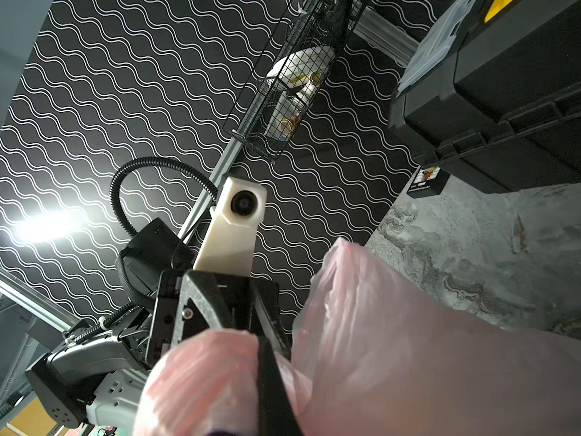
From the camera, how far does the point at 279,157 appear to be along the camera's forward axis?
62.0 centimetres

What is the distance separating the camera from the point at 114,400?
1.118 ft

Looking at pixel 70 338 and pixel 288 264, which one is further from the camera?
pixel 288 264

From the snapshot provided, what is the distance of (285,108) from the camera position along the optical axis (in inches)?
17.82

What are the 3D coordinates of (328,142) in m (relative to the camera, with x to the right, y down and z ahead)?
(0.089, -0.177, 0.630)

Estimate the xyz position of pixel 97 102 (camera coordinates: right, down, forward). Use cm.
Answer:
(-47.6, -26.6, 53.3)

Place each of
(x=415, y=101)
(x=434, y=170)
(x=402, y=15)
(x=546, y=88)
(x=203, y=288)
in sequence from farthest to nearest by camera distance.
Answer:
(x=402, y=15)
(x=434, y=170)
(x=415, y=101)
(x=546, y=88)
(x=203, y=288)

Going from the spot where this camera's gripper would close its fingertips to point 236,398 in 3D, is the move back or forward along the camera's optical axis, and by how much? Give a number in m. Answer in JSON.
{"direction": "back", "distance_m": 0.030}

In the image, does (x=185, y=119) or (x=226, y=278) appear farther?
(x=185, y=119)

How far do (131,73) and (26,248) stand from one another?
521 mm

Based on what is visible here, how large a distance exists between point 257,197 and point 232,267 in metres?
0.062

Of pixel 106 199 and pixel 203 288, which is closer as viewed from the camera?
pixel 203 288

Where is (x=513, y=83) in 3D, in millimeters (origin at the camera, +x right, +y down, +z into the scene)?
(181, -103, 226)

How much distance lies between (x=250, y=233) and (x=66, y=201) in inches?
26.18

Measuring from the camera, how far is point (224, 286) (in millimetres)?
167

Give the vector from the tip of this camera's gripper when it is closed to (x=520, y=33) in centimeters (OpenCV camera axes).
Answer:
(17.5, -17.2, 10.2)

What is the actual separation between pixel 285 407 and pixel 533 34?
0.269m

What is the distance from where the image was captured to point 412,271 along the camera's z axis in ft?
1.395

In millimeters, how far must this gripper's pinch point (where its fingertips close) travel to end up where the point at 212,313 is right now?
58

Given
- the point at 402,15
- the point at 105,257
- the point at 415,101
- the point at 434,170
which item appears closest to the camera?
the point at 415,101

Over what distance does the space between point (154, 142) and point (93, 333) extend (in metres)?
0.428

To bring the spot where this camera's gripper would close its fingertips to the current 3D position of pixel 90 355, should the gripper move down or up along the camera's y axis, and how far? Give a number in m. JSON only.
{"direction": "down", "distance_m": 0.123}

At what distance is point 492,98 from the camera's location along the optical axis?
0.244 m

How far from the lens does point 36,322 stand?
2.049ft

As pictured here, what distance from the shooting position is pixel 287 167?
62.6 centimetres

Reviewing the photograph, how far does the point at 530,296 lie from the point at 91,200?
81.1 centimetres

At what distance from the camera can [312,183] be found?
0.639 metres
